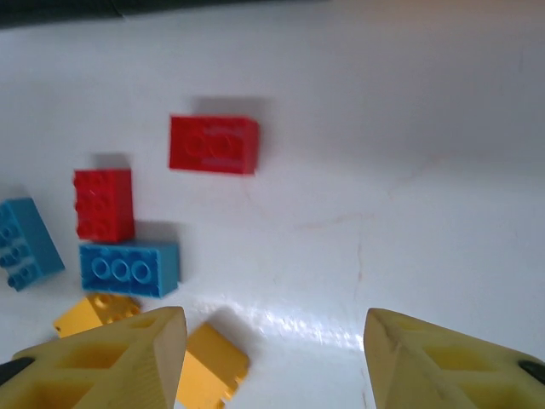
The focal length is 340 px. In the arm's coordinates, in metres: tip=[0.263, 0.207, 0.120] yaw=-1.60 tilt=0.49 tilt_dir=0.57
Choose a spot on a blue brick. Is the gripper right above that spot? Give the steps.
Blue brick: at (131, 267)
Going straight down, the gripper lands at: (327, 251)
Gap right in the image ~ -0.122 m
Gap up in the image ~ -0.016 m
Image right, in the arm's axes = (cos(yaw), sin(yaw)) = (cos(-1.60), sin(-1.60)) = (-0.029, -1.000)
Image up, in the arm's axes = (-sin(yaw), cos(yaw)) = (1.000, -0.029)
Move = gap right * image right + gap up * image up = -0.122 * (-0.029, -1.000) + (-0.016) * (1.000, -0.029) = (-0.012, 0.122) m
Goal = tip + move = (0.263, 0.207) + (-0.012, 0.122) = (0.251, 0.329) m
Length of the move = sqrt((-0.012)**2 + 0.122**2) = 0.123 m
Lined up (within 0.02 m)? 0.123 >= 0.02, so no
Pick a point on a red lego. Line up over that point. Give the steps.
Red lego: at (207, 144)
Going straight down, the gripper lands at: (327, 251)
Gap right in the image ~ -0.065 m
Gap up in the image ~ 0.061 m
Image right, in the arm's axes = (cos(yaw), sin(yaw)) = (cos(-1.60), sin(-1.60)) = (-0.029, -1.000)
Image up, in the arm's axes = (-sin(yaw), cos(yaw)) = (1.000, -0.029)
Move = gap right * image right + gap up * image up = -0.065 * (-0.029, -1.000) + 0.061 * (1.000, -0.029) = (0.063, 0.063) m
Goal = tip + move = (0.263, 0.207) + (0.063, 0.063) = (0.326, 0.270) m
Length of the move = sqrt(0.063**2 + 0.063**2) = 0.089 m
Lined up to begin with (within 0.02 m)? 0.089 >= 0.02, so no
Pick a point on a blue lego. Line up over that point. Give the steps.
Blue lego: at (29, 256)
Going straight down, the gripper lands at: (327, 251)
Gap right in the image ~ -0.213 m
Gap up in the image ~ -0.015 m
Image right, in the arm's axes = (cos(yaw), sin(yaw)) = (cos(-1.60), sin(-1.60)) = (-0.029, -1.000)
Image up, in the arm's axes = (-sin(yaw), cos(yaw)) = (1.000, -0.029)
Move = gap right * image right + gap up * image up = -0.213 * (-0.029, -1.000) + (-0.015) * (1.000, -0.029) = (-0.009, 0.213) m
Goal = tip + move = (0.263, 0.207) + (-0.009, 0.213) = (0.254, 0.420) m
Length of the move = sqrt((-0.009)**2 + 0.213**2) = 0.213 m
Lined up to begin with (within 0.02 m)? 0.213 >= 0.02, so no
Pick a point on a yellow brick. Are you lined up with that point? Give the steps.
Yellow brick: at (97, 310)
Going straight down, the gripper lands at: (327, 251)
Gap right in the image ~ -0.142 m
Gap up in the image ~ -0.043 m
Image right, in the arm's axes = (cos(yaw), sin(yaw)) = (cos(-1.60), sin(-1.60)) = (-0.029, -1.000)
Image up, in the arm's axes = (-sin(yaw), cos(yaw)) = (1.000, -0.029)
Move = gap right * image right + gap up * image up = -0.142 * (-0.029, -1.000) + (-0.043) * (1.000, -0.029) = (-0.039, 0.143) m
Goal = tip + move = (0.263, 0.207) + (-0.039, 0.143) = (0.224, 0.350) m
Length of the move = sqrt((-0.039)**2 + 0.143**2) = 0.148 m
Lined up (within 0.02 m)? 0.148 >= 0.02, so no
